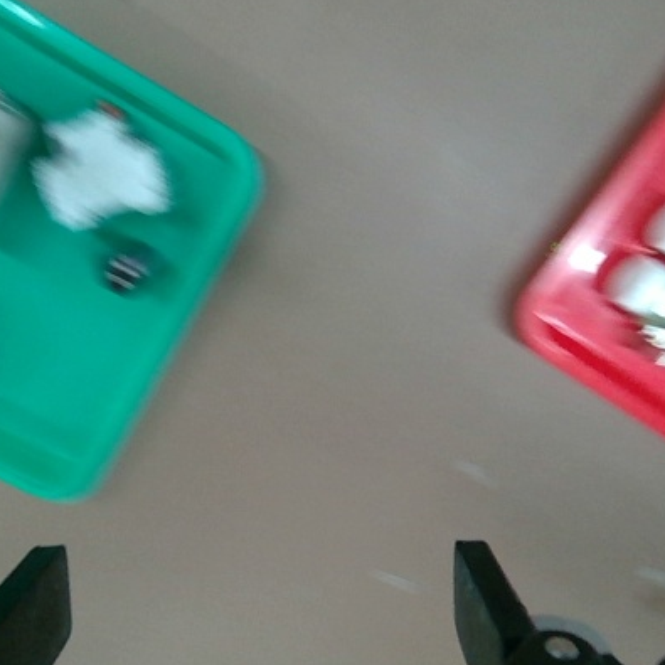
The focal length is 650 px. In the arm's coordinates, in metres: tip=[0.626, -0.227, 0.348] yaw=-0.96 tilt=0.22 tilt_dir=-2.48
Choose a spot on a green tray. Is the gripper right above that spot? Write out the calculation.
Green tray: pixel (63, 359)
Spot straight below the gripper: (287, 250)
Error right in the picture ≈ -0.183 m
Error up in the picture ≈ -0.085 m
Picture right, in the arm's axes = (cos(yaw), sin(yaw)) = (cos(-0.96), sin(-0.96)) = (0.574, -0.819)
Picture up, in the arm's axes = (-sin(yaw), cos(yaw)) = (0.819, 0.574)
Move = error right × picture right + error up × picture up = -0.183 × (0.574, -0.819) + (-0.085) × (0.819, 0.574) = (-0.175, 0.101) m
Target = tip + move = (0.626, -0.227) + (-0.175, 0.101) = (0.451, -0.126) m
Distance to move = √((-0.175)² + 0.101²) = 0.202 m
Lined up (within 0.02 m)? 0.202 ≥ 0.02, so no
